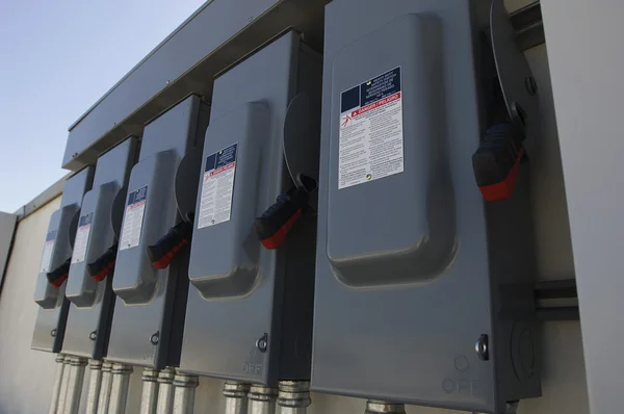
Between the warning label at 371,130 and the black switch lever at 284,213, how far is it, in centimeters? Approximately 22.6 centimeters.
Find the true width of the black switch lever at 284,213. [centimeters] Approximately 5.1 centimeters.
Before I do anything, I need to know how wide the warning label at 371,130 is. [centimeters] Approximately 10.4 centimeters.
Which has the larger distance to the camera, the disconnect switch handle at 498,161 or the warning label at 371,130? The warning label.
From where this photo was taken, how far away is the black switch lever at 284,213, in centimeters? Approximately 117.2 centimeters.
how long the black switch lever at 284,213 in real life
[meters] Approximately 0.146 meters.
